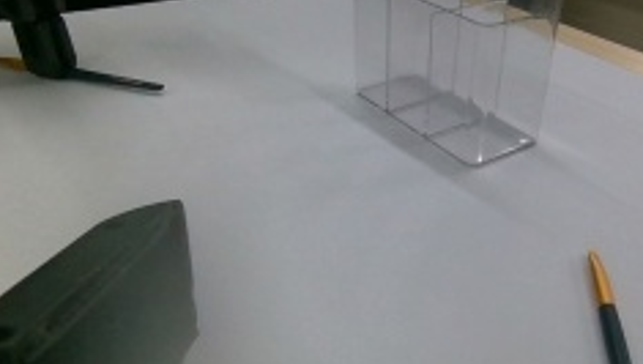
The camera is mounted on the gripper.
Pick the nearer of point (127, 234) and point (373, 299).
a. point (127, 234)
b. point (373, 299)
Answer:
a
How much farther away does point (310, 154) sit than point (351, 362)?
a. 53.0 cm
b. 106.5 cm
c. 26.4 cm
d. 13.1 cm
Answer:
d
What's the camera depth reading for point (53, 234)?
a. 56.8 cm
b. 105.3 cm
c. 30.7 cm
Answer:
c
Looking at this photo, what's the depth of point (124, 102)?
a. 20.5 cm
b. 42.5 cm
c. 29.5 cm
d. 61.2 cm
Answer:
b
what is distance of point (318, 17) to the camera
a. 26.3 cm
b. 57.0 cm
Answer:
b
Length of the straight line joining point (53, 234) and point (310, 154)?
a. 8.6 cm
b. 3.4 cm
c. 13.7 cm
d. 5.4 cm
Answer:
c
